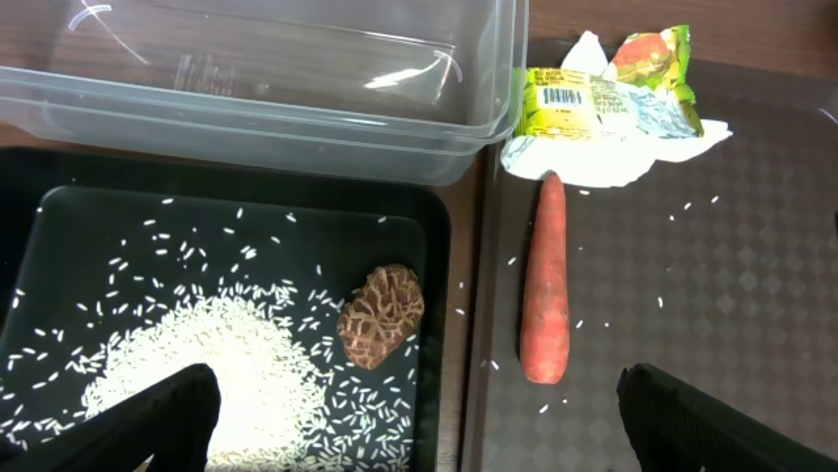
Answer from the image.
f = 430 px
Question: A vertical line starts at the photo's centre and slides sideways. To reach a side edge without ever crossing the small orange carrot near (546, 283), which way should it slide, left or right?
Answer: left

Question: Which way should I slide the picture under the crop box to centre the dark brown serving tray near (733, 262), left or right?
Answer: left

